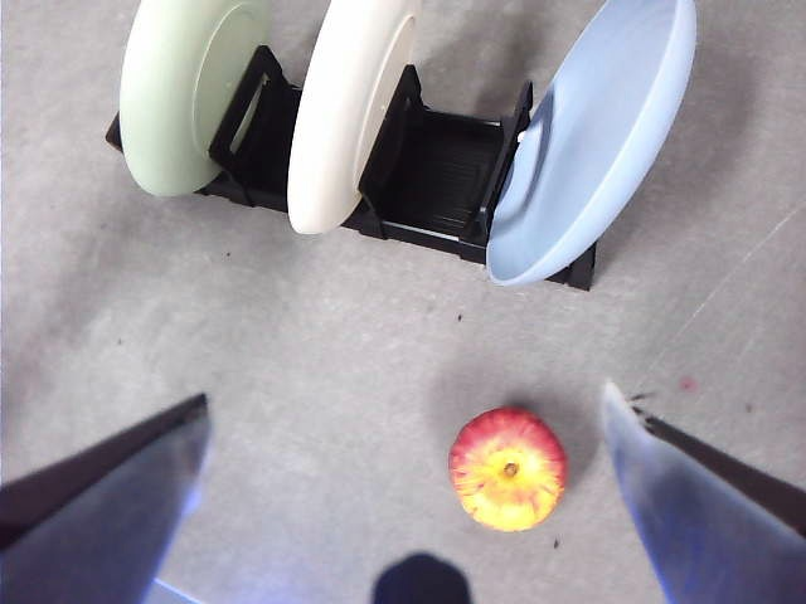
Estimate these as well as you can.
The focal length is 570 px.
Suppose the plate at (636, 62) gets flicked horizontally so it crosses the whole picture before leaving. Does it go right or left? left
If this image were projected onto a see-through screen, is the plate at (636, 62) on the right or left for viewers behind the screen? left
